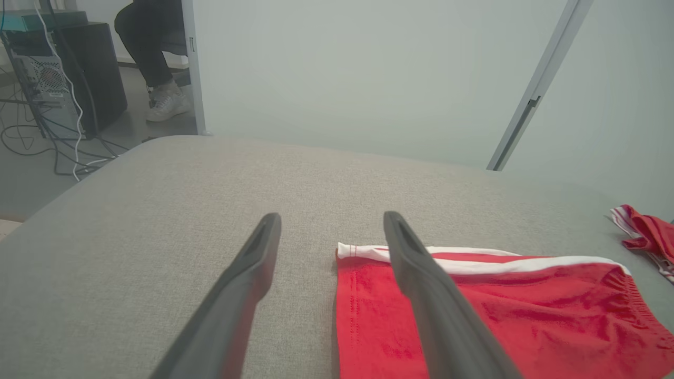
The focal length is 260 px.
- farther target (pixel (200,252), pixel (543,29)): pixel (543,29)
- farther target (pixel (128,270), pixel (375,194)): pixel (375,194)
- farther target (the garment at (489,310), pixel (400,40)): pixel (400,40)
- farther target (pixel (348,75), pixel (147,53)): pixel (147,53)
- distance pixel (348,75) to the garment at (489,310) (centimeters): 69.9
